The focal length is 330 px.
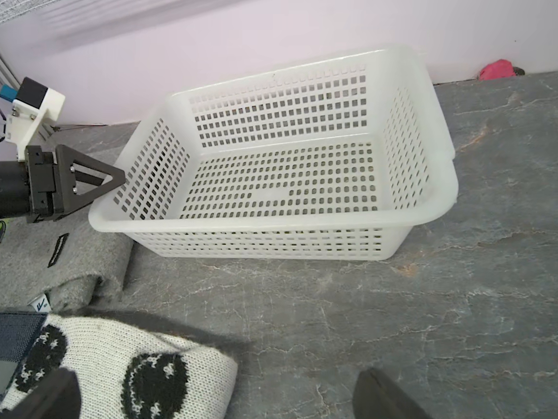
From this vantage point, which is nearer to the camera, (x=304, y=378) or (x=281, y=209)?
(x=304, y=378)

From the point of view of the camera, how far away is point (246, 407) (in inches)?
11.14

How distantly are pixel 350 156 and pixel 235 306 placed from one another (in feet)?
0.77

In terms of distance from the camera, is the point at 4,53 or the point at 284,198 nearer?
the point at 284,198

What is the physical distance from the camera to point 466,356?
0.29 meters

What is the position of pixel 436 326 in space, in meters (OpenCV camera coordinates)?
(0.128, 0.092, 0.311)

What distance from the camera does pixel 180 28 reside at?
0.54 meters

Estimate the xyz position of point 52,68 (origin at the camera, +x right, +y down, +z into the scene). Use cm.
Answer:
(-49.2, -28.8, 61.8)

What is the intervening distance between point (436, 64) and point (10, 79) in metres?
0.83

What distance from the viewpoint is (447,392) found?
279 millimetres

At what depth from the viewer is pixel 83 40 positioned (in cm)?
56.8

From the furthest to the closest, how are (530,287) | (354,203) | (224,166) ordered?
1. (224,166)
2. (354,203)
3. (530,287)

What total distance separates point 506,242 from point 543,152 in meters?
0.13

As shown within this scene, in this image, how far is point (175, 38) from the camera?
21.47 inches

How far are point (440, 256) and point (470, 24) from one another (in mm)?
320

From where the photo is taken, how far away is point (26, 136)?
0.29 m

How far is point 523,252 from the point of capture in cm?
34.6

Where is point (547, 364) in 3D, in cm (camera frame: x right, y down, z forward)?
(18.9, 10.5, 28.6)

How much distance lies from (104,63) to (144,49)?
0.11 m

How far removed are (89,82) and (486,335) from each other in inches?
29.26

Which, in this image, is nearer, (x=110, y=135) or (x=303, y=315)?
(x=303, y=315)

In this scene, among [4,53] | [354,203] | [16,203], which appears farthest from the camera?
[4,53]

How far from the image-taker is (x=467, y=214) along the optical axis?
0.38 m
